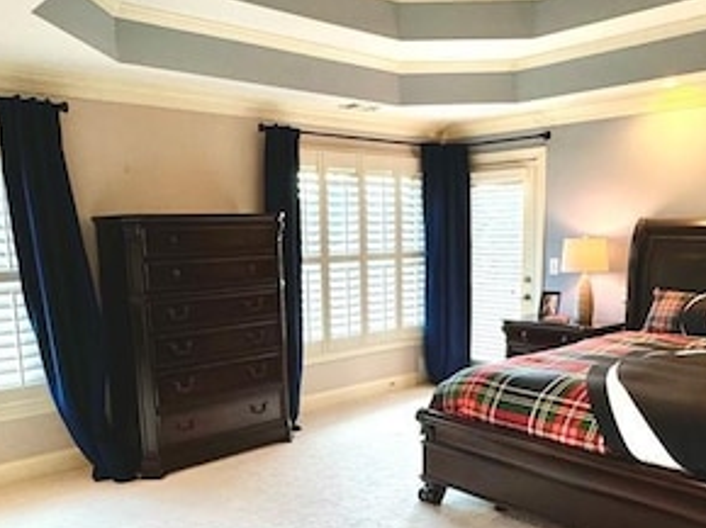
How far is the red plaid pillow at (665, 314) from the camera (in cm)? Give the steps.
Endpoints: (677, 289), (662, 334)
Physical span ≈ 30.3 cm
Span in the image = √((677 − 662)² + (334 − 289)²) = 47 px
Focal length ≈ 680 px
Distance = focal length × physical span / span in the image = 680 × 30.3 / 47 = 438.4 cm
